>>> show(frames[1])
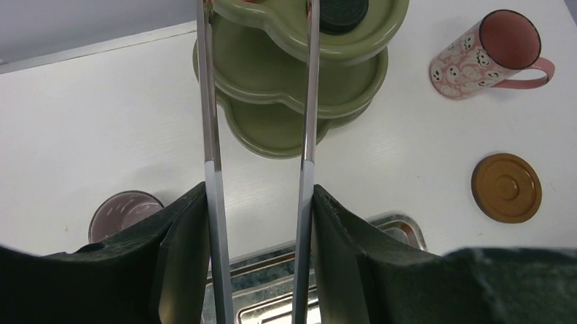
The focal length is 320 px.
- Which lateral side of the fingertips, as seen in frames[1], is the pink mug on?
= right
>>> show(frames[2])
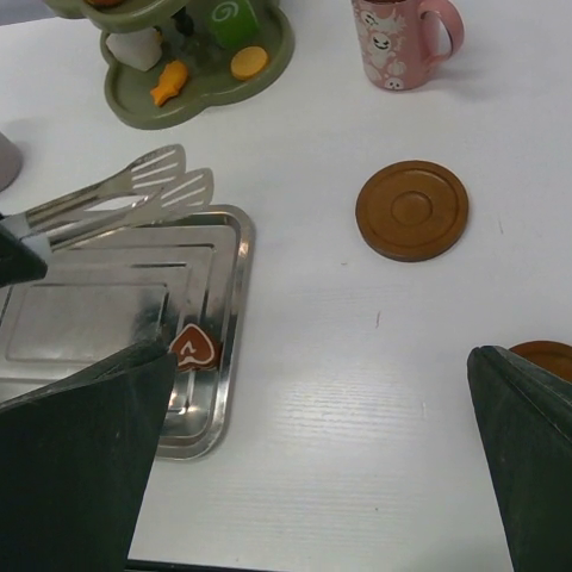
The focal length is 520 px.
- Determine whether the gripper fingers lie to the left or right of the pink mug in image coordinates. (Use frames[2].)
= left
